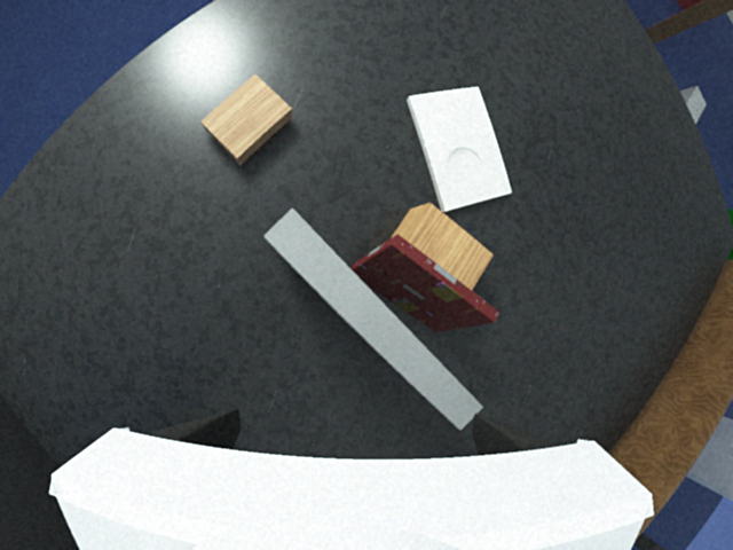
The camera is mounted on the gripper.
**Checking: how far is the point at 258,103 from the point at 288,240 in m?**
0.159 m

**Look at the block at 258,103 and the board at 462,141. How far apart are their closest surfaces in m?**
0.112 m

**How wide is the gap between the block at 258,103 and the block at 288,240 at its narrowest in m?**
0.070 m

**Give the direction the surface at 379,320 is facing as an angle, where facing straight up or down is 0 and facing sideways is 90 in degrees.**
0 degrees

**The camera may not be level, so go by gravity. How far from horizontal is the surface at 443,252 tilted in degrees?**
0 degrees

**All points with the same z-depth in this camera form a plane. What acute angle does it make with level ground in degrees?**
13 degrees

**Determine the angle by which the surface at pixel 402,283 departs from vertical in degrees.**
20 degrees

